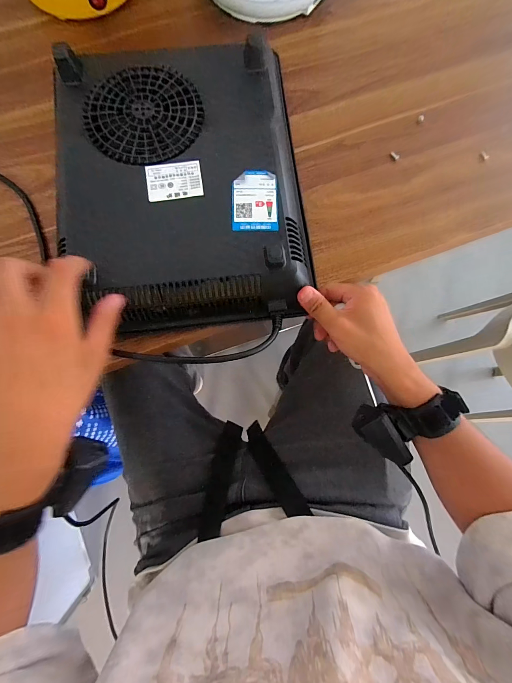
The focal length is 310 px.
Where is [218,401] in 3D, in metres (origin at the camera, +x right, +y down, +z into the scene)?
(-0.127, 0.205, 1.048)

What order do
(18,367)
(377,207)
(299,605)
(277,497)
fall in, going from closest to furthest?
(18,367)
(299,605)
(377,207)
(277,497)

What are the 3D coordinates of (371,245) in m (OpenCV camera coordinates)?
(0.135, -0.112, 0.362)

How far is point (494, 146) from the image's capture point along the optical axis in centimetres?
39.2

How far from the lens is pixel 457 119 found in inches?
15.93

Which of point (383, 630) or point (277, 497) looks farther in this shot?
point (277, 497)

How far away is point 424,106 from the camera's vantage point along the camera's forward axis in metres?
0.40

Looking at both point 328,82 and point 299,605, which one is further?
point 328,82

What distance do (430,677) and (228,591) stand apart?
0.17 m

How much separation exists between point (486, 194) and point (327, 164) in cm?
20.3

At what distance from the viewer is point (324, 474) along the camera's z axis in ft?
1.39

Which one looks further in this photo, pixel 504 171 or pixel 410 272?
pixel 410 272

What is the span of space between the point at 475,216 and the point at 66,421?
483mm

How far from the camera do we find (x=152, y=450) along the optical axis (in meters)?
0.47

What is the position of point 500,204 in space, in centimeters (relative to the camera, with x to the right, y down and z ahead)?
(30.2, -16.9, 38.2)

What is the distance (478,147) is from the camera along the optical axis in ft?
1.29

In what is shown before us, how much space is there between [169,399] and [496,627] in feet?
1.45

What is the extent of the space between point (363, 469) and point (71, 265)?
415 millimetres

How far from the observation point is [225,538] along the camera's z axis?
0.35m

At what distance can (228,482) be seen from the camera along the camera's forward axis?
1.438ft

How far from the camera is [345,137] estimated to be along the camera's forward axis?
0.39 meters

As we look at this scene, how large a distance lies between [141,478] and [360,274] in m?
0.42

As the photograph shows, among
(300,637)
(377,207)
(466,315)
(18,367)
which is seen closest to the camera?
(18,367)
